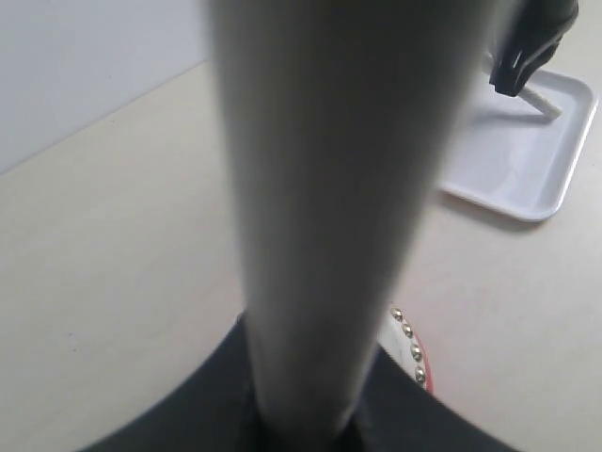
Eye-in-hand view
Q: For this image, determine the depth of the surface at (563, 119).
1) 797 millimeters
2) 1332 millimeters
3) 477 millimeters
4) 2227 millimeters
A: 3)
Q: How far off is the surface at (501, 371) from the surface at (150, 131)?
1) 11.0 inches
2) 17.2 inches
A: 2)
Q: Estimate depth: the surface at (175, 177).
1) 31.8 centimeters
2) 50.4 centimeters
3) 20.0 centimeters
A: 2)
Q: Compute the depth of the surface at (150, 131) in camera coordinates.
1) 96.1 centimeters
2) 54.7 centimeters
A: 2)
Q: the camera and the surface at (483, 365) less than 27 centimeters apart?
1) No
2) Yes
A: 1)
